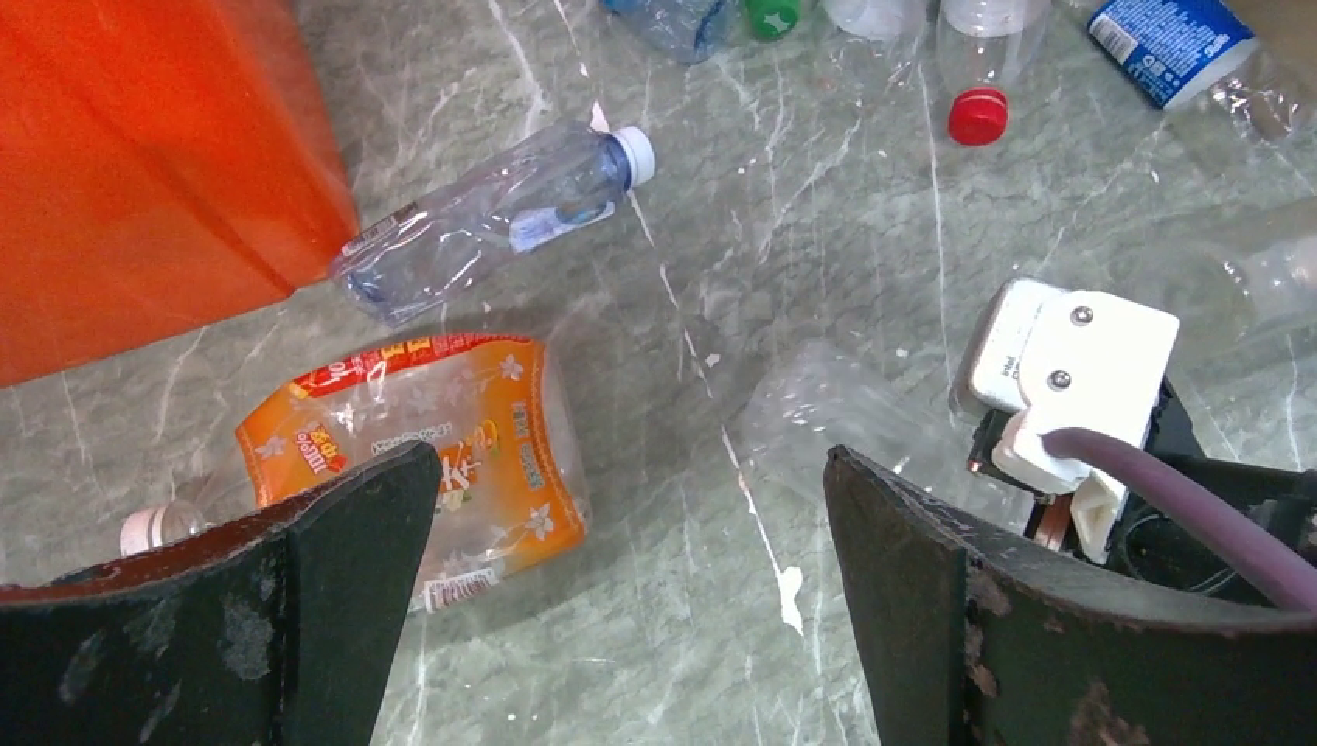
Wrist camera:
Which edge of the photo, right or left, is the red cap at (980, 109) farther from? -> left
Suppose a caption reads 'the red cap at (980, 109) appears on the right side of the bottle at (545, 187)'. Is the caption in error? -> no
